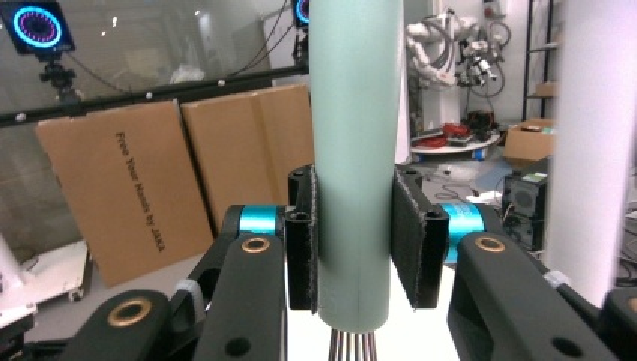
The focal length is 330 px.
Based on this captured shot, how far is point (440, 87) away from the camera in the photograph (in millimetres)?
2899

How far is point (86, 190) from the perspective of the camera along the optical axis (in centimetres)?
176.8

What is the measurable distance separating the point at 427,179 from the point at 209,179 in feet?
5.50

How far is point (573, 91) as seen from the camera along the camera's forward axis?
9.3 centimetres

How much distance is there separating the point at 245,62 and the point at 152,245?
169.8 cm

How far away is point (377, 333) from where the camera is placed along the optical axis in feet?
1.56

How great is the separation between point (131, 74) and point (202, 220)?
1.26 m

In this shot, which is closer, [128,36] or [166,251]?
[166,251]

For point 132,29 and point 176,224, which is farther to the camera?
point 132,29

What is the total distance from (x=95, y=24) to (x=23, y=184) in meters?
1.23

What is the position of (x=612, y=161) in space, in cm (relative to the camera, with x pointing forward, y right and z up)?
(9.2, 8.4, 0.5)

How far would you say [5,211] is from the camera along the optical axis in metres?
2.28

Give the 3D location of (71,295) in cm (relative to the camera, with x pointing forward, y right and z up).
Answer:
(196.6, -150.0, -70.2)

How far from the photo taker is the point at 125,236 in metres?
1.93

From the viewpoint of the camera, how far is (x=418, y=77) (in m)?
2.95

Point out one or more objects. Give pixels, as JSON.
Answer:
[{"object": "wires", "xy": [356, 343]}]

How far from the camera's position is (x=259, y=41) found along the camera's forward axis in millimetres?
2842

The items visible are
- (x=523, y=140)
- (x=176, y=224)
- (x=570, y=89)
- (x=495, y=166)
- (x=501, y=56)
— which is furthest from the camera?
(x=501, y=56)
